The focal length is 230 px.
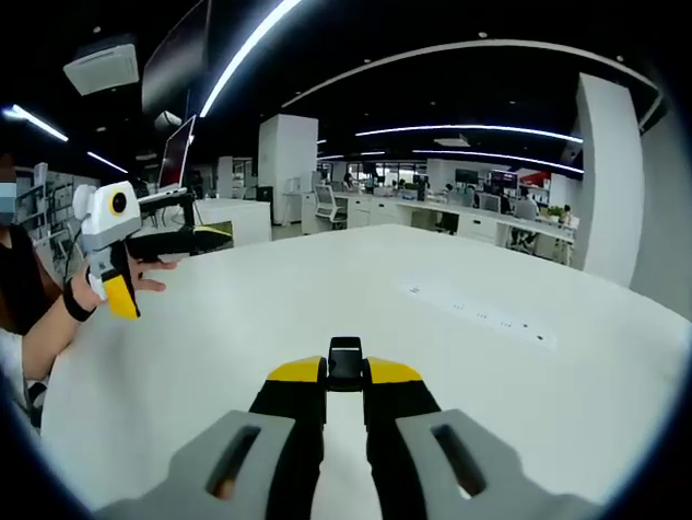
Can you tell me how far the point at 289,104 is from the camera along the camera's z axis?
3.792 meters

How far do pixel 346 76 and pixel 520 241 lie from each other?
159.63 inches

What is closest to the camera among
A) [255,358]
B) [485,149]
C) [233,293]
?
[255,358]

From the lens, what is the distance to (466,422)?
0.187 ft

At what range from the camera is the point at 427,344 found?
252mm

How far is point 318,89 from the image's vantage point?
3259mm

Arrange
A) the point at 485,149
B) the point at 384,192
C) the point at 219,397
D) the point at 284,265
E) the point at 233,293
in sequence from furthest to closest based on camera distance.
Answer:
the point at 485,149
the point at 384,192
the point at 284,265
the point at 233,293
the point at 219,397

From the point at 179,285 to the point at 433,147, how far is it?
227.21 inches

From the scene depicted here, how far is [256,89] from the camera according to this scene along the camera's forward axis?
2.976 meters

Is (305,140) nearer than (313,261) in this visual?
No

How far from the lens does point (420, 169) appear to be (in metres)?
4.791

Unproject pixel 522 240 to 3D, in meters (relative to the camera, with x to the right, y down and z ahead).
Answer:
(3.221, -0.364, 3.327)

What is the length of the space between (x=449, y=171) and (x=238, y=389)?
552.1cm

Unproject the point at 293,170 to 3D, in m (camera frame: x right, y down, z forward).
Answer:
(-1.089, -1.869, 4.482)

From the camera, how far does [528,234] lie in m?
3.244

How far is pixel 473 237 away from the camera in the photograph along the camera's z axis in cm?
199.7

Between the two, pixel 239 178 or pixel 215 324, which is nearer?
pixel 215 324

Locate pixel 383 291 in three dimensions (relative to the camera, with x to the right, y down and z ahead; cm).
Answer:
(6.3, 5.4, 38.7)

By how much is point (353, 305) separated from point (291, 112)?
17.187 ft

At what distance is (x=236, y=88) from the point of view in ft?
9.189

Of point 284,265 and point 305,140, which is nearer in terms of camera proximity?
point 284,265

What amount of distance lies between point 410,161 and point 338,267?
515.4 cm

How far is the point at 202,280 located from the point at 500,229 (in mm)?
2335
